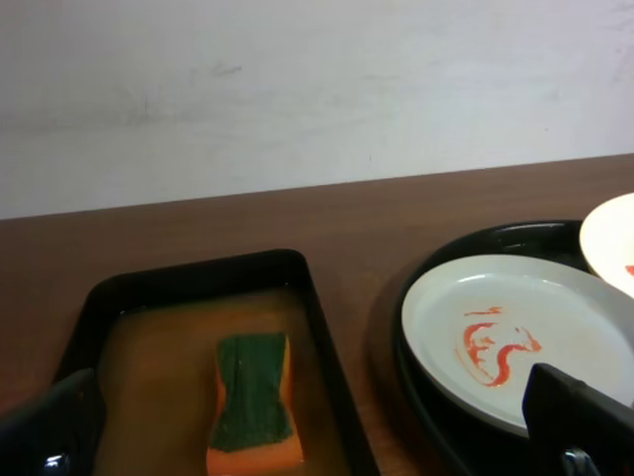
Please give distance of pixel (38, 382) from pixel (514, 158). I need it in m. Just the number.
0.655
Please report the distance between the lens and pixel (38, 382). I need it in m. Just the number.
0.331
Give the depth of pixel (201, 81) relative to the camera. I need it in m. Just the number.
0.550
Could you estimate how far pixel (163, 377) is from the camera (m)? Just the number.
0.326
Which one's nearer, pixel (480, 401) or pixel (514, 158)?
pixel (480, 401)
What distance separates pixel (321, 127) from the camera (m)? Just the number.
0.599
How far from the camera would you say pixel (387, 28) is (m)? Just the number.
0.545
